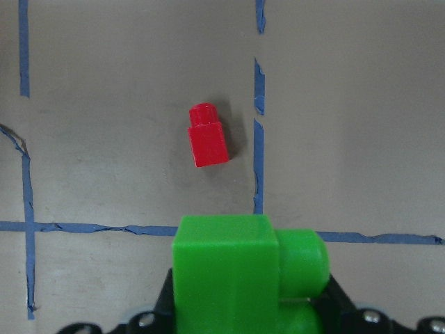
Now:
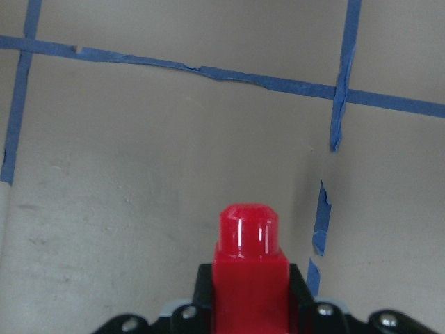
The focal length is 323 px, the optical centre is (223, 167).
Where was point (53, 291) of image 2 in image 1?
[72, 171]
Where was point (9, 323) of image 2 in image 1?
[44, 200]
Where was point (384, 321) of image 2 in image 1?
on the gripper
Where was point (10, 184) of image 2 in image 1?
[28, 97]
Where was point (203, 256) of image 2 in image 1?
[175, 129]
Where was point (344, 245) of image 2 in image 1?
[279, 105]
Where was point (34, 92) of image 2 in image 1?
[34, 25]
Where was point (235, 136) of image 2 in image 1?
[186, 34]
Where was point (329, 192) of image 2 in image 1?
[262, 66]
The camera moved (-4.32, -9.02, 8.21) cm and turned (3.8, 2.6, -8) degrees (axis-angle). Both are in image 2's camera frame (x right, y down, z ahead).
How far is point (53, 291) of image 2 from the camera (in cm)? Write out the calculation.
Match in image 1: (72, 171)
Lens distortion: small
Corrected for the turn = (72, 171) rotated by (-3.8, -2.6, 8) degrees = (53, 170)
Disparity in y = 170 − 291 = -121 px
Pixels from centre = 170 − 167 = 3 px
Depth = (focal length × move down − pixels from centre × move ahead) ÷ disparity = (323 × (-9.02) − 3 × 8.21) ÷ (-121) = (-2913.46 − 24.63) ÷ (-121) = -2938.09 ÷ (-121) = 24.3 cm
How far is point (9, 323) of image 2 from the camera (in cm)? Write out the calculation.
Match in image 1: (44, 200)
Lens distortion: small
Corrected for the turn = (44, 200) rotated by (-3.8, -2.6, 8) degrees = (19, 196)
Disparity in y = 196 − 323 = -127 px
Pixels from centre = 196 − 167 = 29 px
Depth = (focal length × move down − pixels from centre × move ahead) ÷ disparity = (323 × (-9.02) − 29 × 8.21) ÷ (-127) = (-2913.46 − 238.09) ÷ (-127) = -3151.55 ÷ (-127) = 24.8 cm
